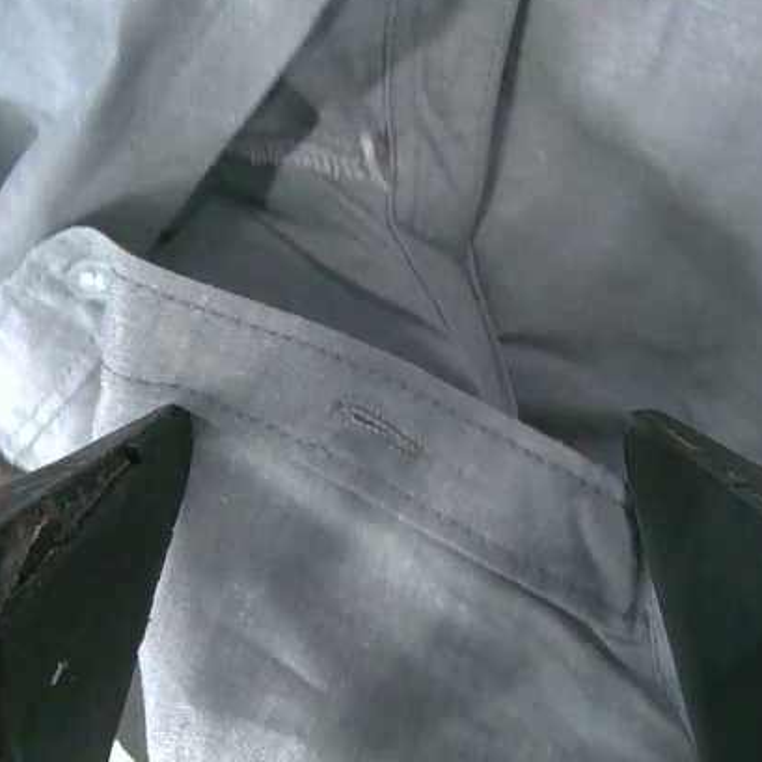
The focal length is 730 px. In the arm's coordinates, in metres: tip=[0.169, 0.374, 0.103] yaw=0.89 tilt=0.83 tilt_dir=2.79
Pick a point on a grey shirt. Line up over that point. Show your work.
Grey shirt: pixel (485, 189)
Spot straight below the gripper: (410, 420)
Error right in the picture ≈ 0.000 m
Error up in the picture ≈ 0.051 m
Picture right, in the arm's axes = (cos(yaw), sin(yaw)) = (cos(0.89), sin(0.89)) = (0.629, 0.777)
Picture up, in the arm's axes = (-sin(yaw), cos(yaw)) = (-0.777, 0.629)
Move = error right · picture right + error up · picture up = 0.000 · (0.629, 0.777) + 0.051 · (-0.777, 0.629) = (-0.040, 0.032) m
Target = tip + move = (0.169, 0.374) + (-0.040, 0.032) = (0.129, 0.406) m
Distance to move = √((-0.040)² + 0.032²) = 0.051 m
Lined up to begin with (within 0.02 m)? 0.051 ≥ 0.02, so no
